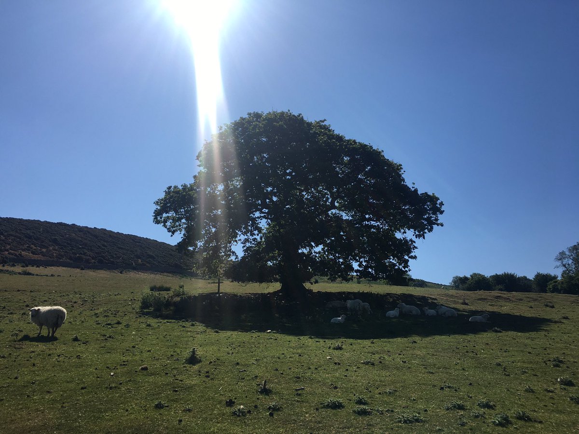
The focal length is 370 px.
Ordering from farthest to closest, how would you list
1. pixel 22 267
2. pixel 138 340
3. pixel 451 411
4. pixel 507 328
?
pixel 22 267 > pixel 507 328 > pixel 138 340 > pixel 451 411

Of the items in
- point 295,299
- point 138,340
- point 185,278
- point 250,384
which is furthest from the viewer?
point 185,278

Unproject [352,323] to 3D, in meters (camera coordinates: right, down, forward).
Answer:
(3.94, 6.64, 22.89)

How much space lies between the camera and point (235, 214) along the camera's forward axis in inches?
1265

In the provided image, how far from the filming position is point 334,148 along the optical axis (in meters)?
32.8

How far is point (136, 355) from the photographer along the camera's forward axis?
43.2ft

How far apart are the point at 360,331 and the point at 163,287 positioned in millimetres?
25448

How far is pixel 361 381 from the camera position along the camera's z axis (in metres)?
10.6

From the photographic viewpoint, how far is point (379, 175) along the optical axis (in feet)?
106

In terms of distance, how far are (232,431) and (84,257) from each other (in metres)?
71.2

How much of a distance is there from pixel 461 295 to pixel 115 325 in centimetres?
3313

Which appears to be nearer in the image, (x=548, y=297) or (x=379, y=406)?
(x=379, y=406)

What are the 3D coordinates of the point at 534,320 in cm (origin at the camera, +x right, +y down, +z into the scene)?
(1605, 680, 2409)

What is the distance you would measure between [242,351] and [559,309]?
29.5 m

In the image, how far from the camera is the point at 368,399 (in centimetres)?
910

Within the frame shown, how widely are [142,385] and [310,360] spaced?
5.68 meters

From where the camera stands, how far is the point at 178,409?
8391 mm

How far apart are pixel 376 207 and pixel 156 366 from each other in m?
24.9

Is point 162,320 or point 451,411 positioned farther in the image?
point 162,320

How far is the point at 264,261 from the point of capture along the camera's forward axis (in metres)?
33.0

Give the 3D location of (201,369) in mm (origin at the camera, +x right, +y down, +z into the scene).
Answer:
(-2759, 4795, 11602)

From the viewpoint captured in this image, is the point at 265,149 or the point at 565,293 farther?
the point at 565,293

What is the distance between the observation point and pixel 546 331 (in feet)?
66.0
